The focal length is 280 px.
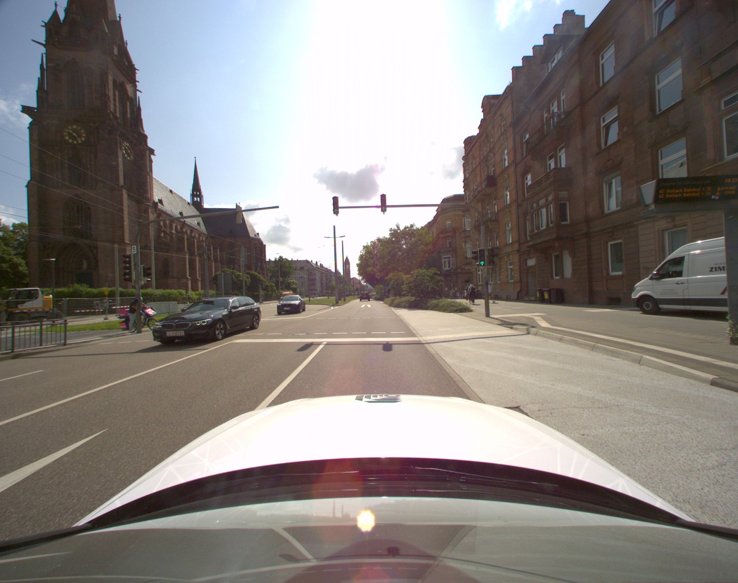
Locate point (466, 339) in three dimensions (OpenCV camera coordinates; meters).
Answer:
(2.65, 1.40, 7.93)

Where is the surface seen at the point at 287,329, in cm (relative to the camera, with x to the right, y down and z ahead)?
(-356, 161, 1128)

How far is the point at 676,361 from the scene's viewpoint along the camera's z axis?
4.26 m

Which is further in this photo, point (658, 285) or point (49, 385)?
point (658, 285)

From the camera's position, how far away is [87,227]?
47033 mm

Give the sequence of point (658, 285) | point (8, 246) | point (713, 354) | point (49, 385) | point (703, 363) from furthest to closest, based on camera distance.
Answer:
point (8, 246), point (658, 285), point (49, 385), point (713, 354), point (703, 363)

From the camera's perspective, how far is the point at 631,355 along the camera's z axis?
4.86 m

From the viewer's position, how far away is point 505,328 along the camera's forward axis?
9189mm

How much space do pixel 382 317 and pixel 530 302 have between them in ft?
41.0

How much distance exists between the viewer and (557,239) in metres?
17.6

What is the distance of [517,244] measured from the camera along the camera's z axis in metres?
25.0

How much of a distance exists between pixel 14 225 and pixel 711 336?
96.1 meters

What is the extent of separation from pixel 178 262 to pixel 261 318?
58306 mm

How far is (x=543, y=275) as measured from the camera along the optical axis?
69.2ft

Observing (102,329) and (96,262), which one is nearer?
(102,329)

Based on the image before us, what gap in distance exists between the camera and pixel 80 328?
17.0 meters

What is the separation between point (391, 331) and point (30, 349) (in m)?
12.5

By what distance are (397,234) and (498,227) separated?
27.3 metres

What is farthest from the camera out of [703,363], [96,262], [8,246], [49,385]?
[8,246]

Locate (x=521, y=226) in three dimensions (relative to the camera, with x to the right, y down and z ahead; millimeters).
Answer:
(13027, -5497, 24369)

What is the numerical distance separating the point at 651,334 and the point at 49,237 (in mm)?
72049

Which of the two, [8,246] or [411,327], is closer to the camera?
[411,327]

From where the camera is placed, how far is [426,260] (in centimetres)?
5295
